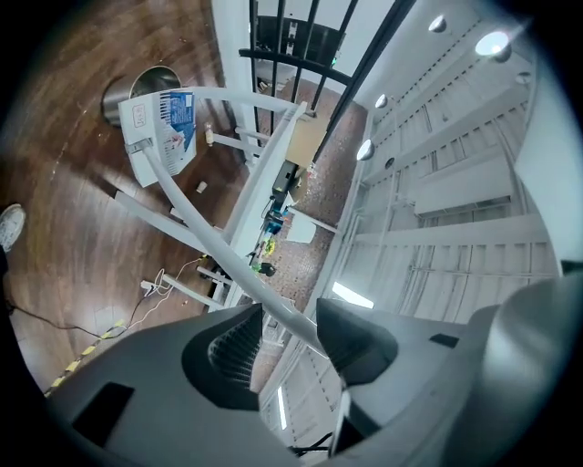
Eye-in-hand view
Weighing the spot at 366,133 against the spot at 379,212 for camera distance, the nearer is the spot at 379,212.
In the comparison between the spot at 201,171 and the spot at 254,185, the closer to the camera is the spot at 254,185.
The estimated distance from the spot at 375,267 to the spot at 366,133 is 4.75 m.
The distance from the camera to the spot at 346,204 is 3.93 m.
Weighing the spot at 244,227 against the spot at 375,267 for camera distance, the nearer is the spot at 244,227.
